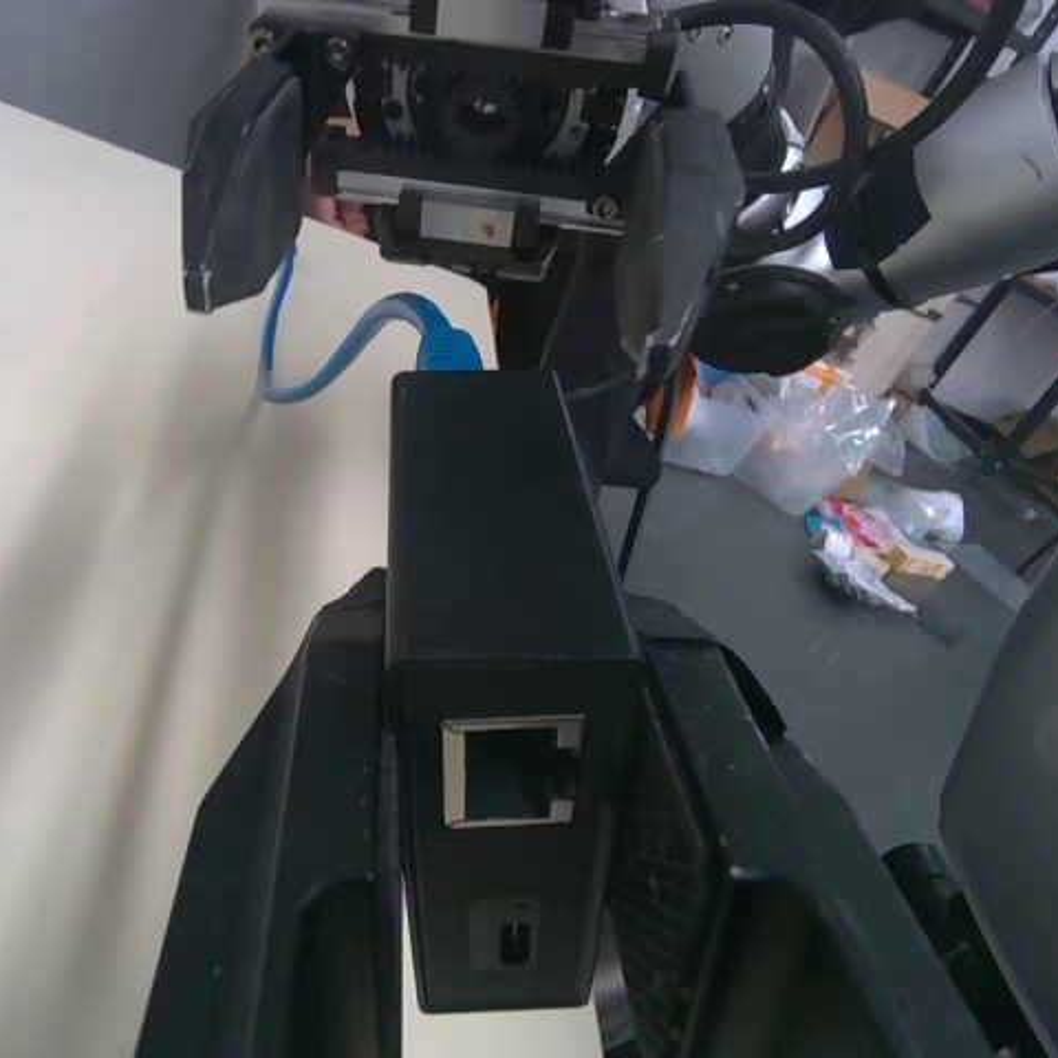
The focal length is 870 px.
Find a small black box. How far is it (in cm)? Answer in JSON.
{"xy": [516, 695], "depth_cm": 6.7}
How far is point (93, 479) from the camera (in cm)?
28.4
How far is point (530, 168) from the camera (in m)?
0.179
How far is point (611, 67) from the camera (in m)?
0.160
